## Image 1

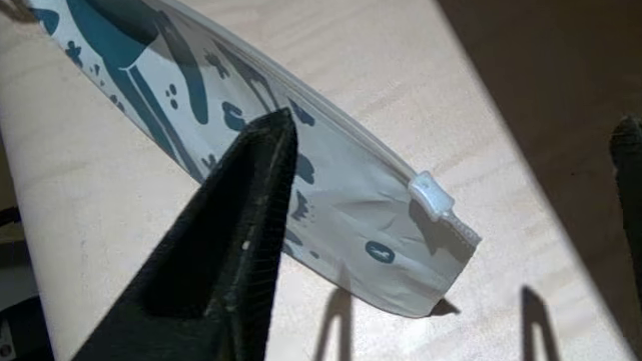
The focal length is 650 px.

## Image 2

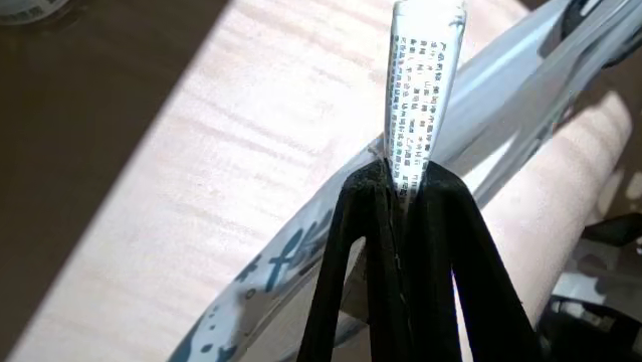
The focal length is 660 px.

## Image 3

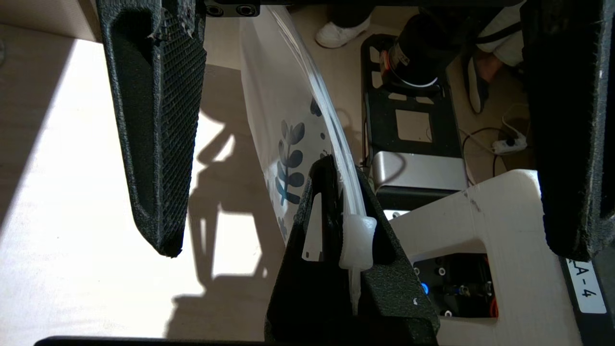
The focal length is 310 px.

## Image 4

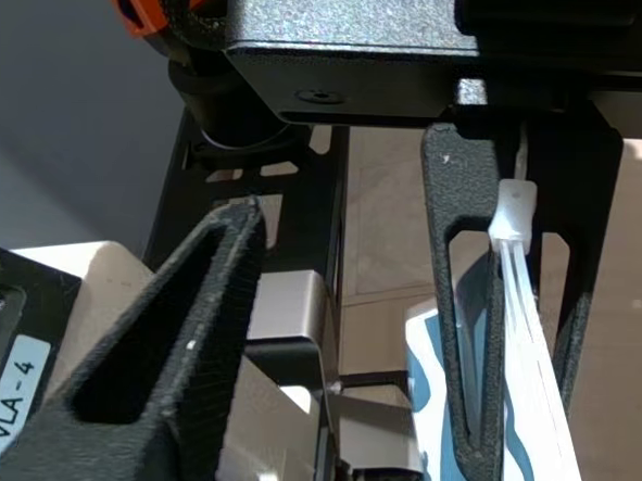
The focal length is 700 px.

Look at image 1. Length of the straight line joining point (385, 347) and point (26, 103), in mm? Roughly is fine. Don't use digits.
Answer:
One hundred ninety millimetres.
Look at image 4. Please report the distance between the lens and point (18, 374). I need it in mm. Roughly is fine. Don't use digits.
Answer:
Two hundred twenty-three millimetres.
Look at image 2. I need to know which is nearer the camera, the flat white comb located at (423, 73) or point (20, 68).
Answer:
The flat white comb located at (423, 73).
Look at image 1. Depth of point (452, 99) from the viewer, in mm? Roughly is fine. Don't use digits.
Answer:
Two hundred seventy-six millimetres.
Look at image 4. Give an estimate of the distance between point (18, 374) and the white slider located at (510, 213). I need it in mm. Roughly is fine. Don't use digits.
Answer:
One hundred fifty-seven millimetres.
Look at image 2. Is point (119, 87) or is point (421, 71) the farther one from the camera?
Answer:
Point (119, 87).
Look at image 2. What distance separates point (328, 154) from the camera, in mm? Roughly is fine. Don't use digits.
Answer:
Three hundred fourteen millimetres.
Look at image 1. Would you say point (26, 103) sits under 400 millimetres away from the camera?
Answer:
Yes.
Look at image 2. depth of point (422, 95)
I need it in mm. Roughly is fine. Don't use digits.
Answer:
One hundred thirteen millimetres.
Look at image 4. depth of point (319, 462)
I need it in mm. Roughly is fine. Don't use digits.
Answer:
Four hundred forty-nine millimetres.
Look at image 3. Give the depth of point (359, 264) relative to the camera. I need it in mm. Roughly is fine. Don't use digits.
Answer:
Seventy-three millimetres.
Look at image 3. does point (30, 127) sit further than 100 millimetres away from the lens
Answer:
Yes.
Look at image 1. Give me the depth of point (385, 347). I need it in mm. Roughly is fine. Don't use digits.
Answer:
Two hundred forty-five millimetres.
